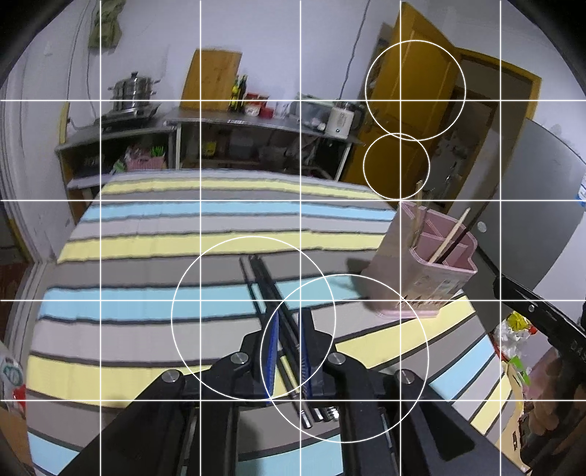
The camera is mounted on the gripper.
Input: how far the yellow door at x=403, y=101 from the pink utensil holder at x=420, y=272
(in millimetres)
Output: 1616 mm
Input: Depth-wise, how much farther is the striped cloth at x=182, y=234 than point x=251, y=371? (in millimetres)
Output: 253 mm
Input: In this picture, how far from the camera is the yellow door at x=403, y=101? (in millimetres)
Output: 1189 mm
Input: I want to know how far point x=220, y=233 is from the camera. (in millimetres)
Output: 349 mm
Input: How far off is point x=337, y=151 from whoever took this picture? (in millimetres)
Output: 1419 mm
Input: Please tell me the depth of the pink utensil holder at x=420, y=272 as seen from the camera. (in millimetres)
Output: 242 mm
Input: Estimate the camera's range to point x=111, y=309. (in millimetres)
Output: 202 mm
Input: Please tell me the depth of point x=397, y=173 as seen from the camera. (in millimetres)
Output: 1688 mm
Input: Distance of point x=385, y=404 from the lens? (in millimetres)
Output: 60 mm
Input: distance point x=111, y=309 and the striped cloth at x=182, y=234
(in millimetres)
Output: 165 mm
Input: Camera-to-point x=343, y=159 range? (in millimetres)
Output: 1330 mm
